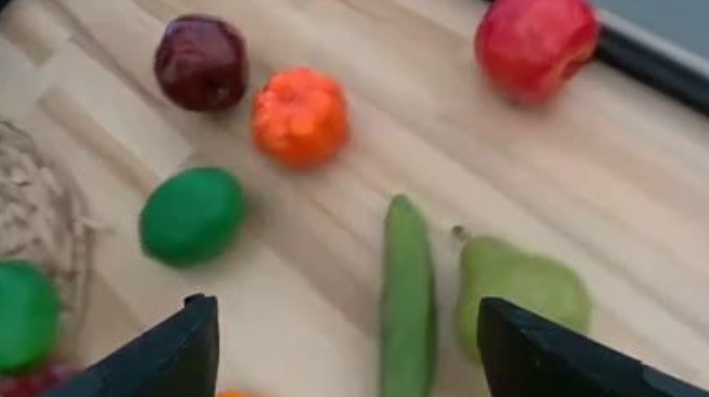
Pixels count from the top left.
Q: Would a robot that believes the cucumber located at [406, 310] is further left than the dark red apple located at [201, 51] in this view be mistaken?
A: yes
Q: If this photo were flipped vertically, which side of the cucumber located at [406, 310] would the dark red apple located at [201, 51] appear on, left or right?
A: left
